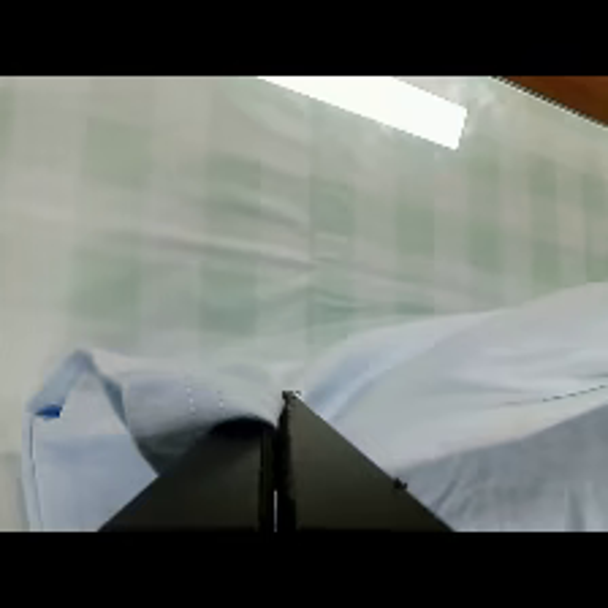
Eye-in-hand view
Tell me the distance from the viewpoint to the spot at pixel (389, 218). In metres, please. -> Roughly 0.488 m.
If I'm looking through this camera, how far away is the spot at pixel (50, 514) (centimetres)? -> Looks like 33.2 cm.
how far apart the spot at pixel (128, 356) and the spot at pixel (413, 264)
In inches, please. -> Best guess: 9.2 in.
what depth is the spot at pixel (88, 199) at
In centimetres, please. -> Somewhere near 37.0 cm.
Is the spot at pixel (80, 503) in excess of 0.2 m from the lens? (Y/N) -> Y
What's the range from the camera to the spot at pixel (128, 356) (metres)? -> Around 0.369 m.
